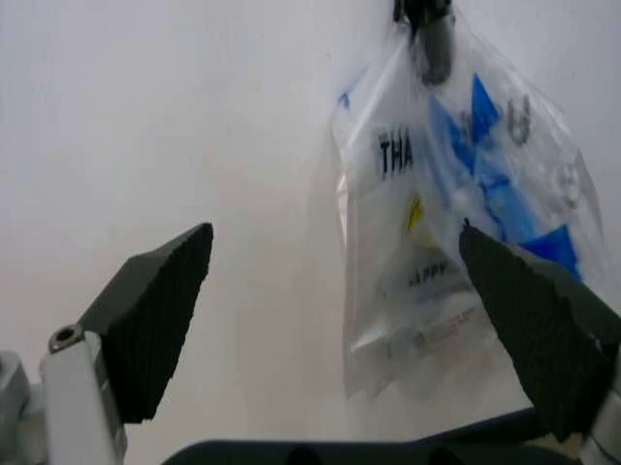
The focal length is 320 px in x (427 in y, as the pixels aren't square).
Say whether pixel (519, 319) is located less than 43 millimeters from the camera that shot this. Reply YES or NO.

NO

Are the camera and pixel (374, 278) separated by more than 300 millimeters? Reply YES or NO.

YES

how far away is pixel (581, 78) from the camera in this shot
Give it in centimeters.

approx. 47.8 centimeters

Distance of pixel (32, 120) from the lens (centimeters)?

approx. 40.0 centimeters

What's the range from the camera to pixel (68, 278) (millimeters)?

approx. 441 millimeters

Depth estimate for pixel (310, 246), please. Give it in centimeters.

approx. 47.4 centimeters

